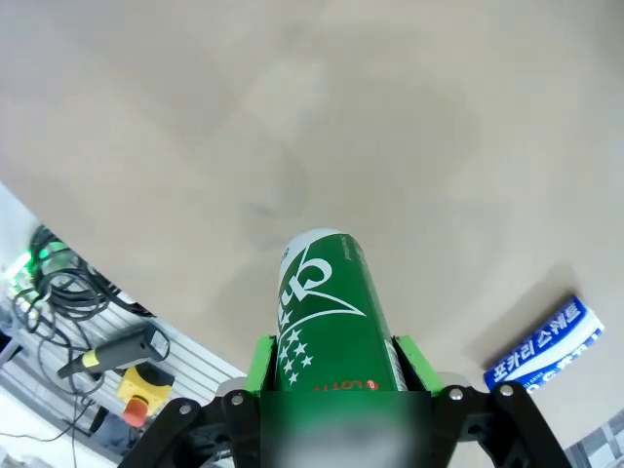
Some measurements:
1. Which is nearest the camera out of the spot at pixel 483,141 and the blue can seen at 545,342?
That would be the spot at pixel 483,141.
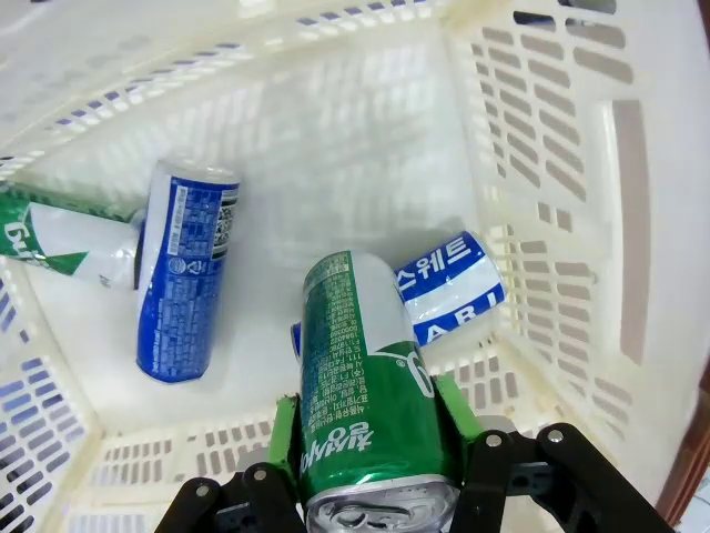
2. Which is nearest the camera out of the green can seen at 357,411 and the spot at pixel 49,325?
That would be the green can seen at 357,411.
